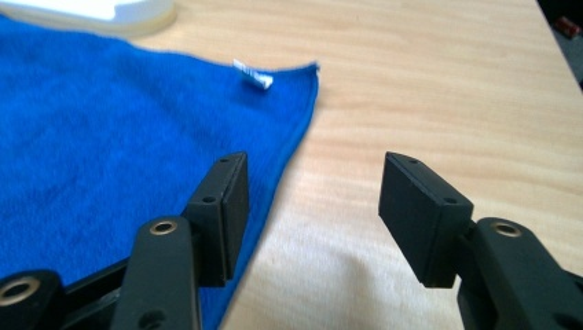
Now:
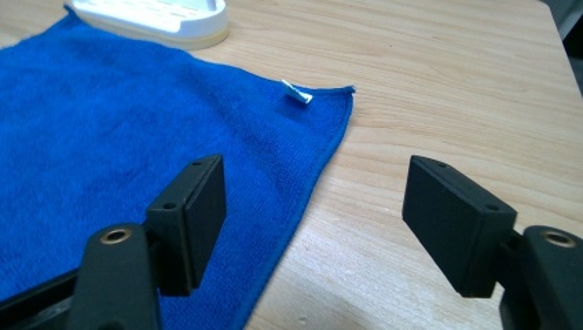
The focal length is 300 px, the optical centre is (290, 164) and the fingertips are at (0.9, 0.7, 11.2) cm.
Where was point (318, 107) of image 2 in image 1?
[280, 90]
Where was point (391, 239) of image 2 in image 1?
[364, 235]
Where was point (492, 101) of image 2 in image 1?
[472, 68]
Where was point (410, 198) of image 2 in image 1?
[385, 195]
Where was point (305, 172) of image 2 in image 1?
[266, 168]
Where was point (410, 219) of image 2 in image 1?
[384, 214]
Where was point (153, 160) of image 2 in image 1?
[83, 171]
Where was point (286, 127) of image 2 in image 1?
[242, 117]
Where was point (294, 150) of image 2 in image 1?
[252, 144]
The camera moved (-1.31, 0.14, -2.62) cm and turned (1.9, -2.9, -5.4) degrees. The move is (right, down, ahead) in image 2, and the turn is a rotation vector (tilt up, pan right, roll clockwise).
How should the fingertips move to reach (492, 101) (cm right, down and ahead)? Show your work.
Match in image 1: (472, 68)
Lens distortion: small
With the camera's turn undone = (472, 68) rotated by (-1.9, 2.9, 5.4) degrees = (500, 94)
Shift in x = 500 - 492 = 8 px, too small to triangulate
Depth by eye ~ 23.2 cm
Right of the camera ~ 15.8 cm
Down from the camera ~ -5.0 cm
From the fingertips = (right, down, depth) - fingertips = (15.8, -5.0, 23.2) - (0.9, 0.7, 11.2) = (14.9, -5.7, 12.0) cm
If I closed now, would that point be between the fingertips? no
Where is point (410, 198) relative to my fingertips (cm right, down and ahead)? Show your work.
Match in image 1: (385, 195)
Lens distortion: small
With the camera's turn undone = (385, 195) rotated by (-1.9, 2.9, 5.4) degrees = (399, 215)
Shift in y = 215 - 198 = 17 px
Pixels from centre = 215 - 164 = 51 px
Depth = (focal length * move down - pixels from centre * move ahead) / shift = (300 * 0.14 - 51 * (-2.62)) / 17 = (42 - (-133.62)) / 17 = 175.62 / 17 = 10.3 cm
Right of the camera = (x - centre x) * depth / focal length = (410 - 290) * 10.3 / 300 = 4.1 cm
Down from the camera = (y - centre y) * depth / focal length = (198 - 164) * 10.3 / 300 = 1.2 cm
From the fingertips = (right, down, depth) - fingertips = (4.1, 1.2, 10.3) - (0.9, 0.7, 11.2) = (3.2, 0.5, -0.9) cm
If I closed now, would that point be between the fingertips? maybe
